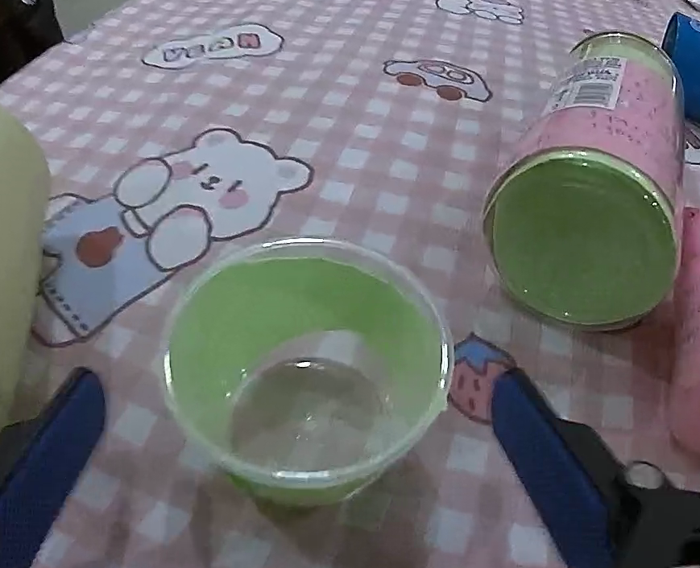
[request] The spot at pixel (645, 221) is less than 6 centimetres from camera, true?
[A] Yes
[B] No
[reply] B
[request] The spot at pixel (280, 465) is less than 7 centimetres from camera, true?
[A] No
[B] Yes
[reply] A
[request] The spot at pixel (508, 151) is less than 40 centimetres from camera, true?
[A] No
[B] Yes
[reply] B
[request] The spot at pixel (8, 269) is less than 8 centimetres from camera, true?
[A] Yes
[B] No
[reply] B
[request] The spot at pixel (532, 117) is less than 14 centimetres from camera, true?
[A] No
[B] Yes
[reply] A
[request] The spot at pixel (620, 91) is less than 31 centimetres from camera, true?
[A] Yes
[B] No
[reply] A
